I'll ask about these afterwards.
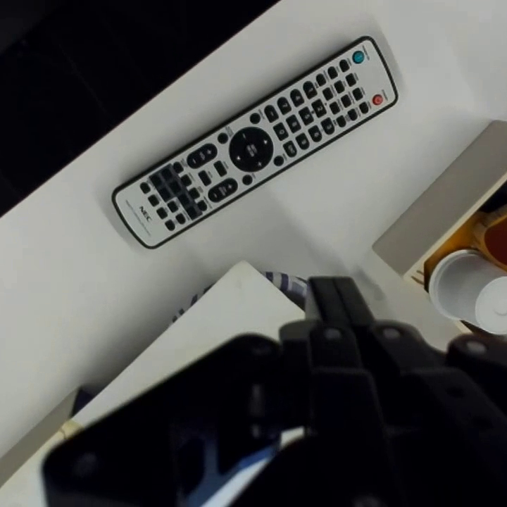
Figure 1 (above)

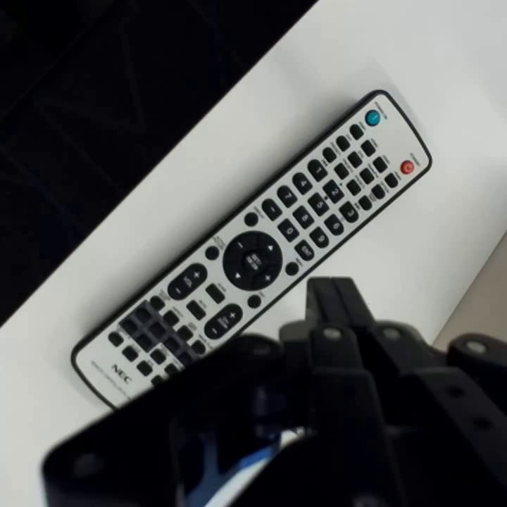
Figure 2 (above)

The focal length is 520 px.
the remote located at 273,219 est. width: 2 in.
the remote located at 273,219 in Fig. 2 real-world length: 8 in.
